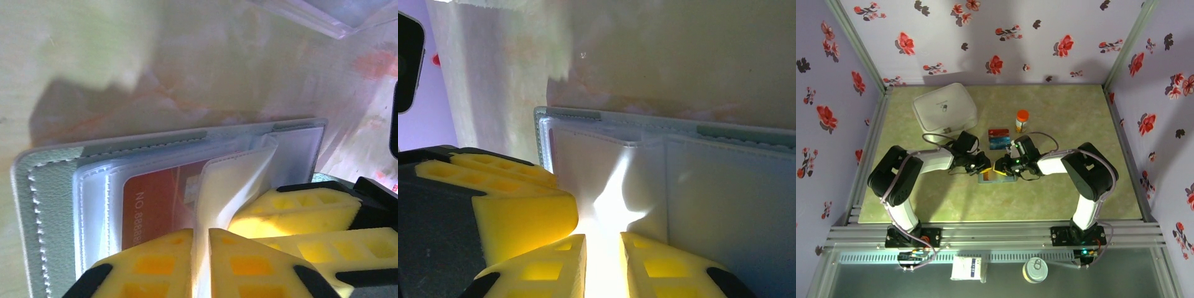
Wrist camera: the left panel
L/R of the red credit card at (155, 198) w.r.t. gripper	Left.
